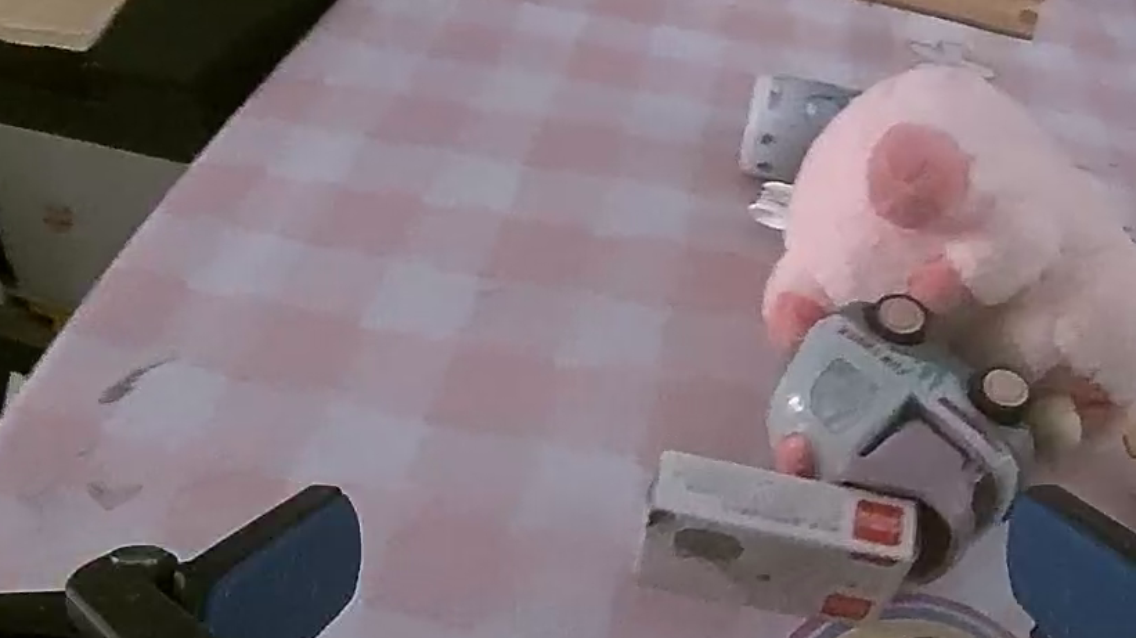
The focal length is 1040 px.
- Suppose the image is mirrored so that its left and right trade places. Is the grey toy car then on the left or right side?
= left
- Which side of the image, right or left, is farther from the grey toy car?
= left
